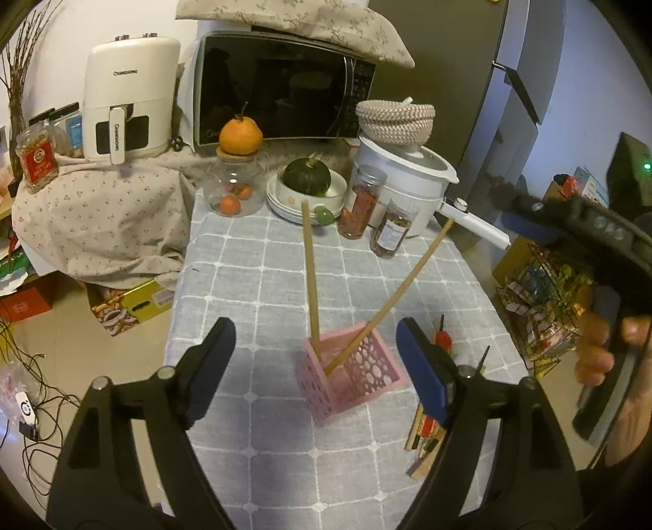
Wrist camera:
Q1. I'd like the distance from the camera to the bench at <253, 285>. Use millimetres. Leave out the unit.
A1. 373

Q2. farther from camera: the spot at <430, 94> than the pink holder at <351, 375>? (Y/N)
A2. Y.

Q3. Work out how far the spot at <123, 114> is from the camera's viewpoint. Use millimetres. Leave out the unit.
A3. 301

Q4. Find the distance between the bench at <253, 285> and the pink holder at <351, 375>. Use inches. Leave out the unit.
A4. 8

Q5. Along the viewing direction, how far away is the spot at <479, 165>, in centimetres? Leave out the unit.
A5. 54

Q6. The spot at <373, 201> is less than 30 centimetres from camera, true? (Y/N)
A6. N.

